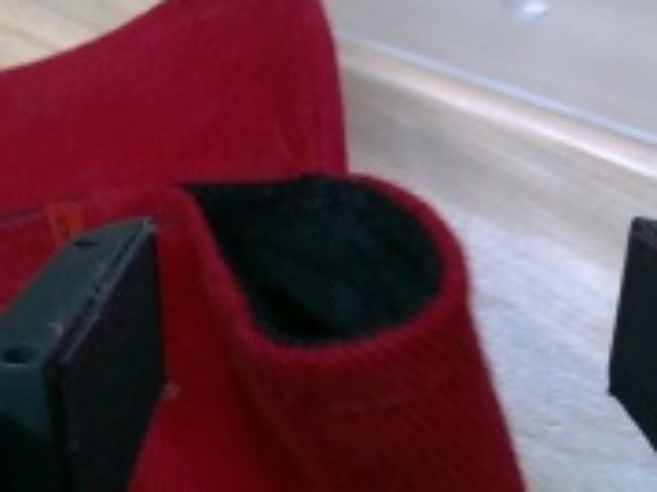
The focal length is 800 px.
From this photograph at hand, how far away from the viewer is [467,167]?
0.18 metres

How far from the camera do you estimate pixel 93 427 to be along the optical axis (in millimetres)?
77

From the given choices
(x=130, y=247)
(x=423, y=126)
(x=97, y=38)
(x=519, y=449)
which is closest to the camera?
(x=130, y=247)

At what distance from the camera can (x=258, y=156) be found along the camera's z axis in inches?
7.07

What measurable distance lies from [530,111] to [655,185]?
3.4 centimetres

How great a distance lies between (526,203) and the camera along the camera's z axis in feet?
0.56

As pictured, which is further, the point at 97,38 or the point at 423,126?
the point at 97,38

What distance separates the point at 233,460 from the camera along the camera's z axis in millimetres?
145

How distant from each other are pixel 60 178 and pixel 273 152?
0.05 meters

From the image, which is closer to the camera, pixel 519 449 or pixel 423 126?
pixel 519 449

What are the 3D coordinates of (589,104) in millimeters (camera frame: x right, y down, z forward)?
(57, -31, 175)

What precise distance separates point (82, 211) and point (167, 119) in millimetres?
41

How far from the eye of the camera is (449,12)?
0.18 metres

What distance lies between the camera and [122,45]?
20.9 cm

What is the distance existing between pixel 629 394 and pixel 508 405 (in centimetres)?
5.0

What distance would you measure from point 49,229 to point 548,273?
0.335 ft

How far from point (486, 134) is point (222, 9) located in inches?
2.85

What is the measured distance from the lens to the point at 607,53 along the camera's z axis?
159 mm

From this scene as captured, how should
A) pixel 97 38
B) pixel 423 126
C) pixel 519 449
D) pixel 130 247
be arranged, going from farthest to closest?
pixel 97 38
pixel 423 126
pixel 519 449
pixel 130 247

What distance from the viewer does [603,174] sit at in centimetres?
17.2

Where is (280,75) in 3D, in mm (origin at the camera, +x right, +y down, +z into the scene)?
(-11, -39, 183)

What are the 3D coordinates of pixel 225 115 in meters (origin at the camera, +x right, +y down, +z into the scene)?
(-0.024, -0.031, 0.188)

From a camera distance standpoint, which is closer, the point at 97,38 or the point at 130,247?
the point at 130,247
